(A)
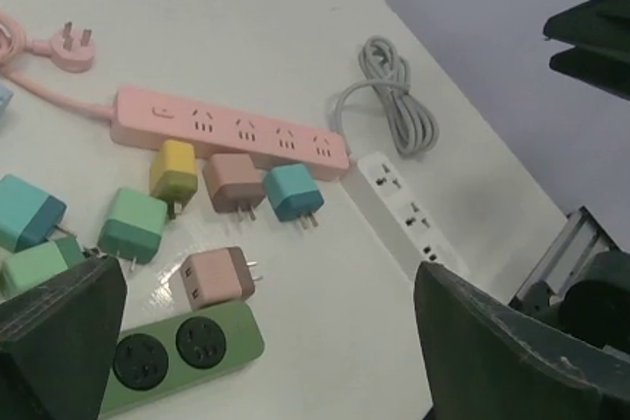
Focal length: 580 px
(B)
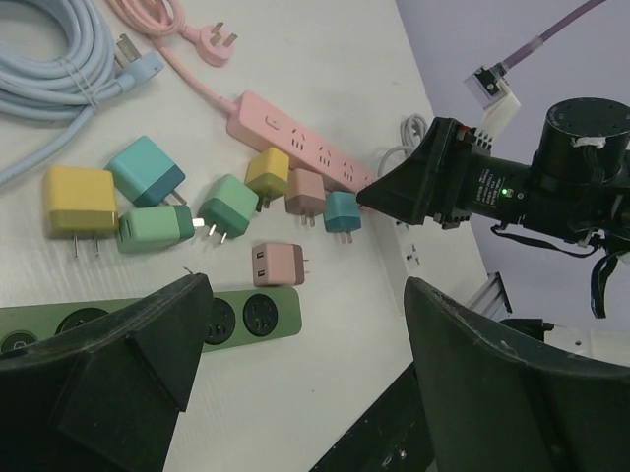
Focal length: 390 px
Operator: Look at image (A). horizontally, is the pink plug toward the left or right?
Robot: Left
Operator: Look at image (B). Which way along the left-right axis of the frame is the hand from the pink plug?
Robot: Right
